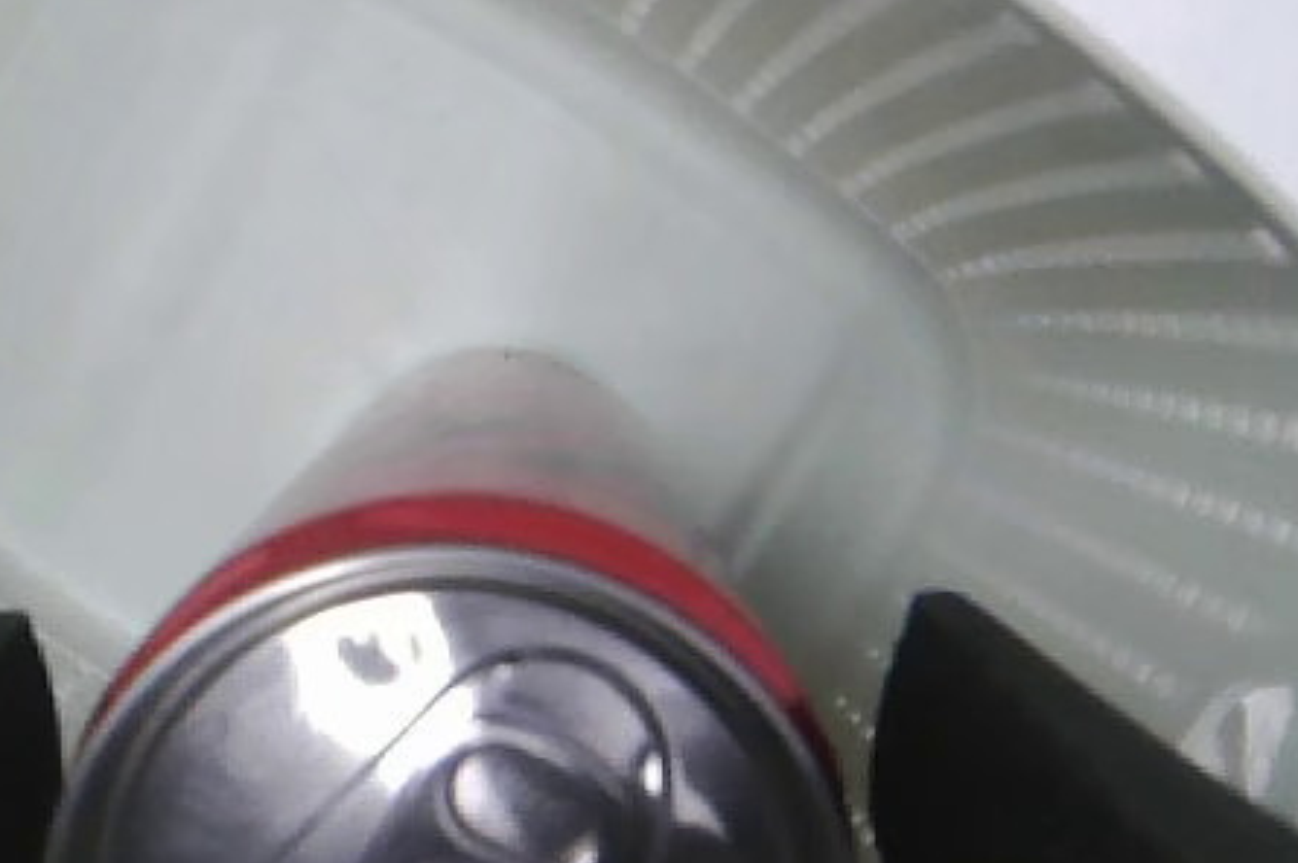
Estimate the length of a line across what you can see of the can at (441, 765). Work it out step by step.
Physical size ≈ 4.8 cm
Edge pixels: (80, 765), (832, 765)
Size in pixels = 832 − 80 = 752 px
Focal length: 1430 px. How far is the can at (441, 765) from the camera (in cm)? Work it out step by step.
Depth = focal length × physical size / size in pixels = 1430 × 4.8 / 752 = 9.1 cm
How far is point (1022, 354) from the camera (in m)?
0.21
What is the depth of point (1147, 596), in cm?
17.4
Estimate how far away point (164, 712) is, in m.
0.09
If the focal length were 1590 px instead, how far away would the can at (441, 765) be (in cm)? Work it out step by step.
Depth = focal length × physical size / size in pixels = 1590 × 4.8 / 752 = 10.1 cm
